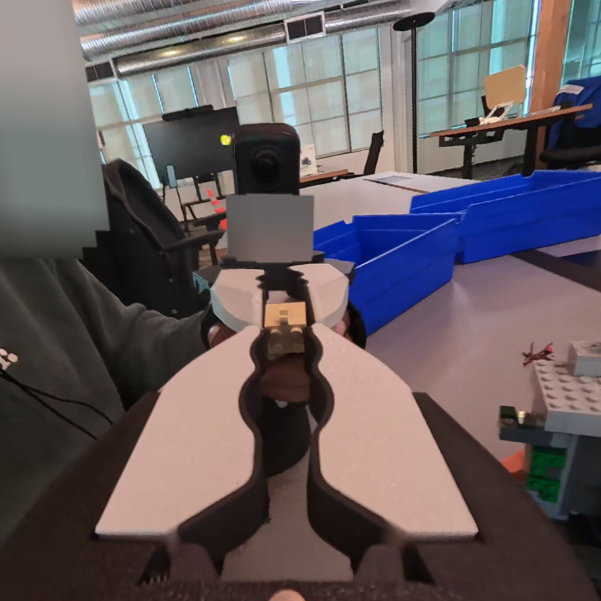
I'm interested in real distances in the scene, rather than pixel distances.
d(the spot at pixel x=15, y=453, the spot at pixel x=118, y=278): 1.237 m.
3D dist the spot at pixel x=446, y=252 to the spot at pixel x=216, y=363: 0.543 m.
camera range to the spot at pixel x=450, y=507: 0.063 m.
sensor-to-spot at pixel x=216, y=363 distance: 0.103 m.
